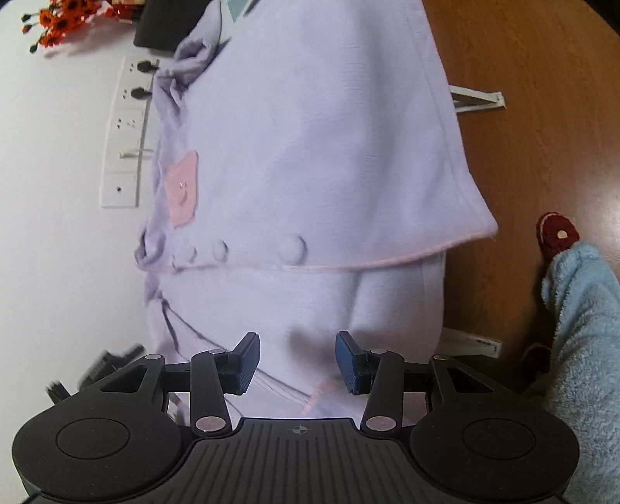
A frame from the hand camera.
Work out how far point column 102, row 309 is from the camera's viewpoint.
56.8 cm
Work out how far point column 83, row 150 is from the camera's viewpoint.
49.2 cm
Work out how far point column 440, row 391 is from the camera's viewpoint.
6.7 cm
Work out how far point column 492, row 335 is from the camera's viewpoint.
75.7 cm
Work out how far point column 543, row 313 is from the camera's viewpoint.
61.4 cm
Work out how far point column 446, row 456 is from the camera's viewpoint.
4.4 cm
